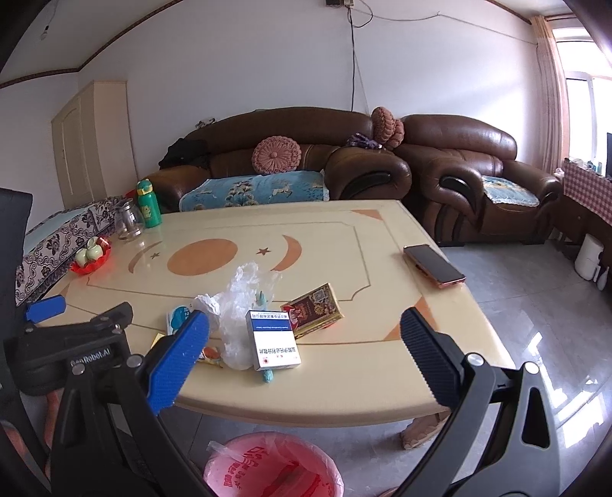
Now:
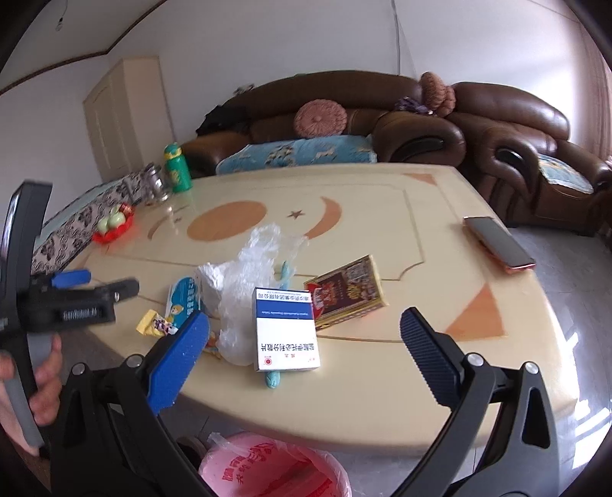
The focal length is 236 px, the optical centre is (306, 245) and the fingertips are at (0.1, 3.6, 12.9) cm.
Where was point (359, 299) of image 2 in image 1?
[323, 314]
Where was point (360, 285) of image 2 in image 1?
[323, 304]
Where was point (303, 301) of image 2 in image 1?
[283, 318]
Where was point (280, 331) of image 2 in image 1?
[270, 339]
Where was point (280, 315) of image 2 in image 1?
[269, 329]
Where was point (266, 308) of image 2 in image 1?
[259, 324]
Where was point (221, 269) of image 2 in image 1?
[215, 298]
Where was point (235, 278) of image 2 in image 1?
[230, 305]
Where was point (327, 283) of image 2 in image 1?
[299, 305]
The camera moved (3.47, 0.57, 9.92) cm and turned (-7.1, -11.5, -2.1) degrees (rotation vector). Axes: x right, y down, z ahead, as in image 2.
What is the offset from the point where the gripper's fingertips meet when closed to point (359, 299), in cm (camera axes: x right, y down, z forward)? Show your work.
Match in image 1: (323, 314)
Lens distortion: too large to triangulate
Depth by eye ≈ 23.2 cm
Right of the camera ≈ 5.4 cm
Down from the camera ≈ 5.4 cm
From the fingertips = (right, down, depth) - fingertips = (5.4, 5.4, 23.2) - (0.1, 3.6, 12.9) = (5.3, 1.8, 10.3) cm
Between the fingers? no
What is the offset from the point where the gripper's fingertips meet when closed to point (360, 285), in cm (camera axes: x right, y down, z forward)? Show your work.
Match in image 1: (323, 304)
Lens distortion: small
Corrected for the turn = (323, 304) rotated by (7.1, 11.5, 2.1) degrees = (369, 277)
Shift in x = 369 - 360 = 9 px, too small to triangulate
Depth by eye ≈ 24.0 cm
Right of the camera = (x - centre x) · depth / focal length = (360 - 306) · 24.0 / 236 = 5.5 cm
Down from the camera = (y - centre y) · depth / focal length = (285 - 245) · 24.0 / 236 = 4.1 cm
From the fingertips = (right, down, depth) - fingertips = (5.5, 4.1, 24.0) - (0.1, 3.6, 12.9) = (5.4, 0.5, 11.1) cm
Between the fingers? no
